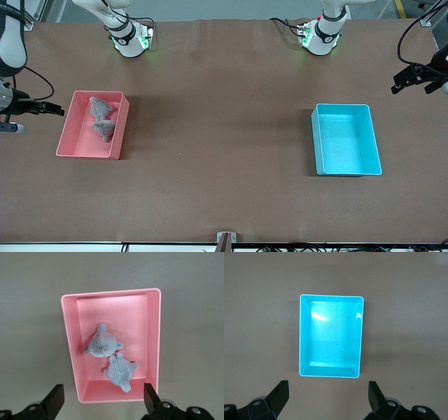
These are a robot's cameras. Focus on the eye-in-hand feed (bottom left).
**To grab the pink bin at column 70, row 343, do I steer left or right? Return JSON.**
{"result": "left"}

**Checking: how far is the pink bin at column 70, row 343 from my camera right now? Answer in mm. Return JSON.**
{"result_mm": 368}

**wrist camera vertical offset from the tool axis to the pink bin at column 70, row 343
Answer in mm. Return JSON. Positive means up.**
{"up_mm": 18}

